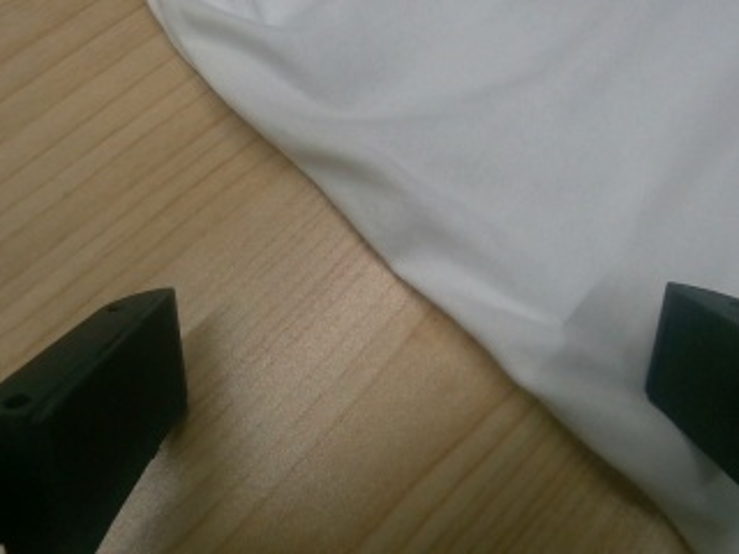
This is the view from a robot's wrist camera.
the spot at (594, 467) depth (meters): 0.096
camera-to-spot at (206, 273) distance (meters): 0.108
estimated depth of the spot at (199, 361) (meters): 0.102
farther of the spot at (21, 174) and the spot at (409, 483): spot at (21, 174)
